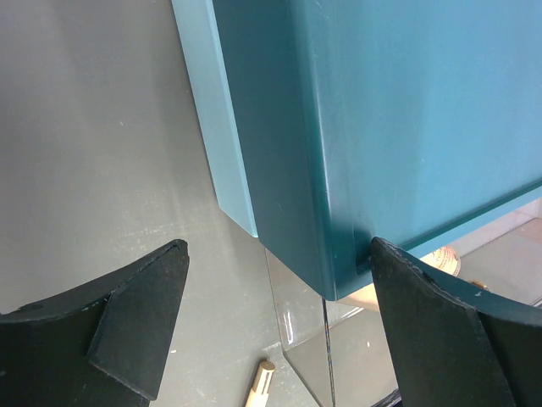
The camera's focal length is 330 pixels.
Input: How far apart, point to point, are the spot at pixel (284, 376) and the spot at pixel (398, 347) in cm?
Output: 29.5
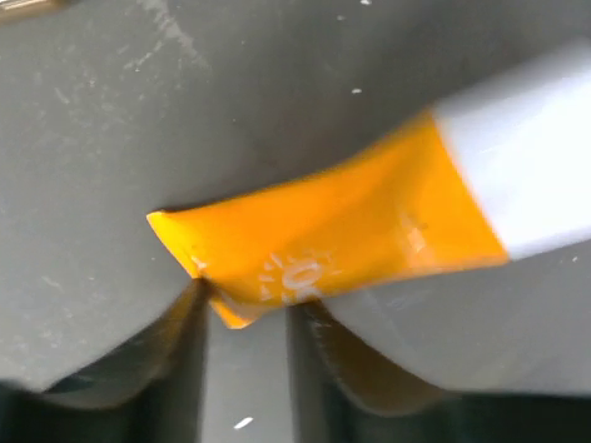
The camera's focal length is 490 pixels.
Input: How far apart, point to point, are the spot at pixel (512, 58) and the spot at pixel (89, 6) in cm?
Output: 10.5
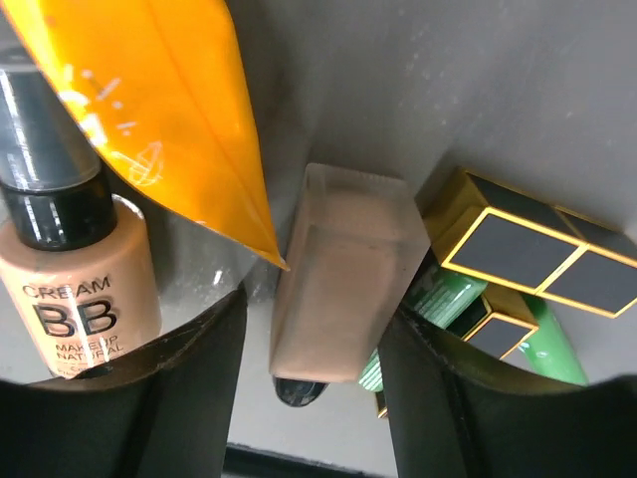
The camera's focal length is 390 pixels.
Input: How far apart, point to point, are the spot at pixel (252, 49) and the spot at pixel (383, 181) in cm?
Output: 5.1
